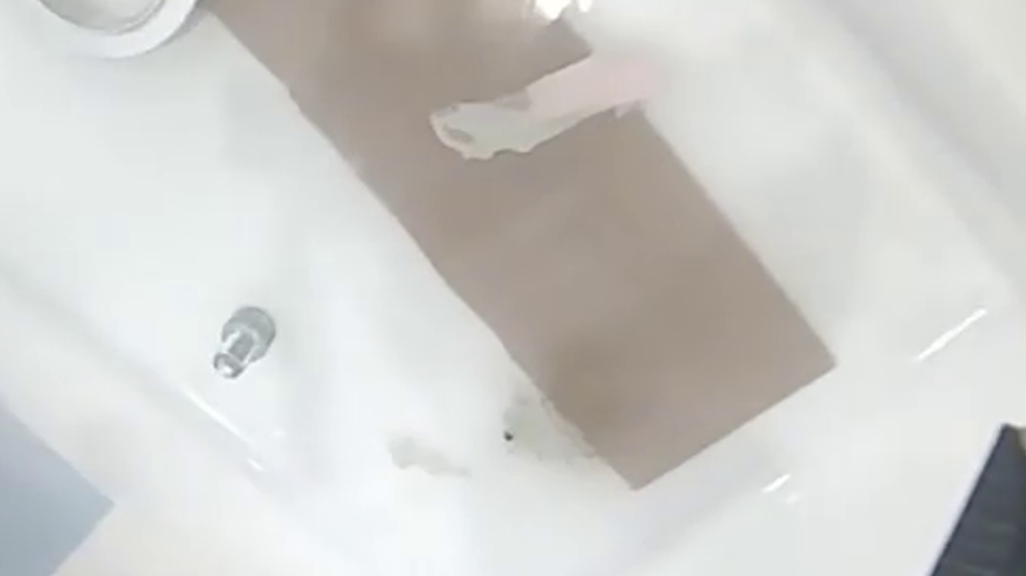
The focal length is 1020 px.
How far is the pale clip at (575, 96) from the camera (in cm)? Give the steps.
Actual size: about 4.7 cm
Opposite edges: (447, 144), (650, 68)
Apparent size = sqrt((650 - 447)^2 + (144 - 68)^2) = 217 px
Distance from the camera = focal length * actual size / apparent size = 1020 * 4.7 / 217 = 22.1 cm
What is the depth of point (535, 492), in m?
0.281
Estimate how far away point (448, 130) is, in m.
0.237
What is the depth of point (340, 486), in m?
0.289
